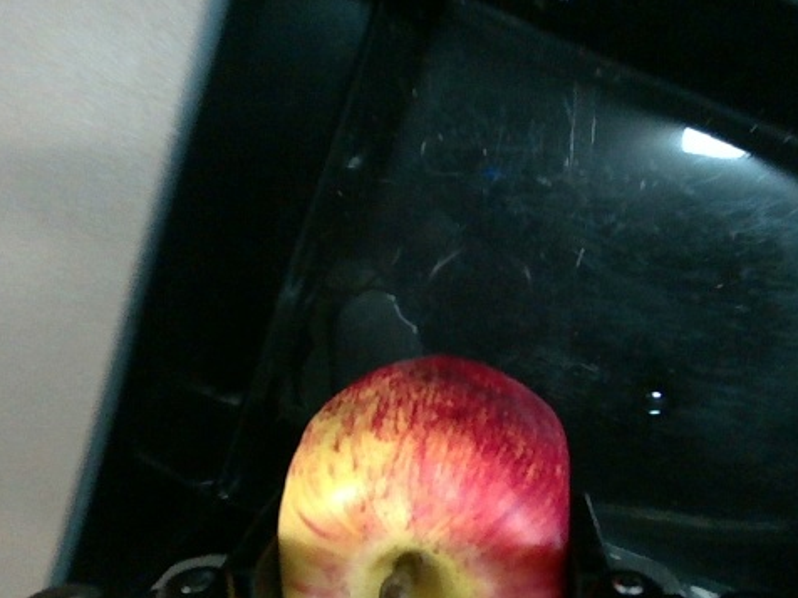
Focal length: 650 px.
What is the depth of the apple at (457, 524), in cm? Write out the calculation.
Actual size ~ 5.8 cm
Opposite edges: (279, 524), (567, 524)
Apparent size = 567 - 279 = 288 px
Depth = focal length * actual size / apparent size = 650 * 5.8 / 288 = 13.1 cm
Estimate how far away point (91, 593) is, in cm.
11.1
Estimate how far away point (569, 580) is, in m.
0.132
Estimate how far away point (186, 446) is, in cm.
22.1
